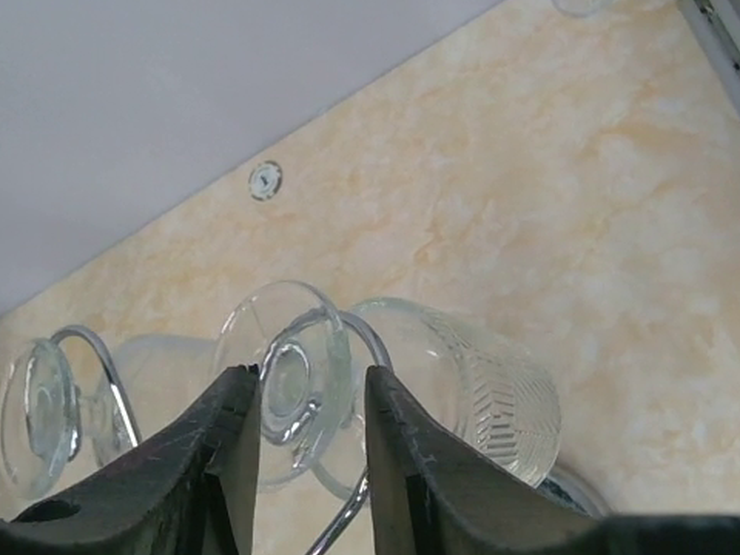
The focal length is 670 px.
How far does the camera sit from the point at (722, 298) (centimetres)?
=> ~43.5 cm
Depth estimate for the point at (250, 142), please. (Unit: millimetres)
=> ~655 mm
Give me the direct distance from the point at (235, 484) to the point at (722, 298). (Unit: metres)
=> ~0.411 m
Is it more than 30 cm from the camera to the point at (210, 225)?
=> yes
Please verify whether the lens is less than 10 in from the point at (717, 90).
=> no
